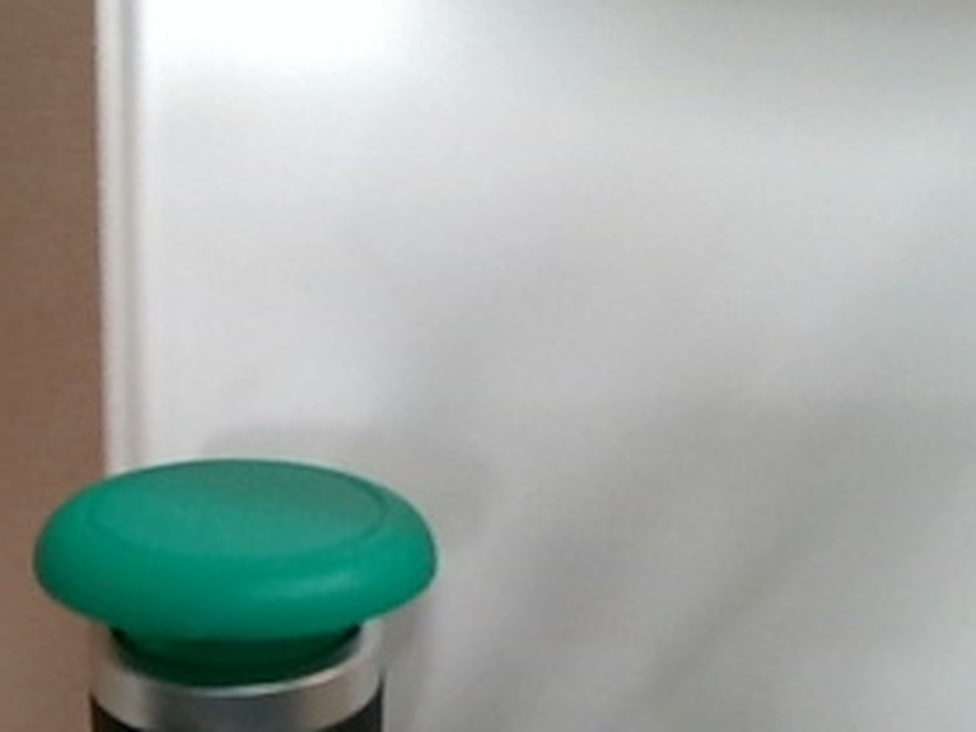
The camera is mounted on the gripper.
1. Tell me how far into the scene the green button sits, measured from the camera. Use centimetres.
12.4 cm
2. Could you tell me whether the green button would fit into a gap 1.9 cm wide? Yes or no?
No
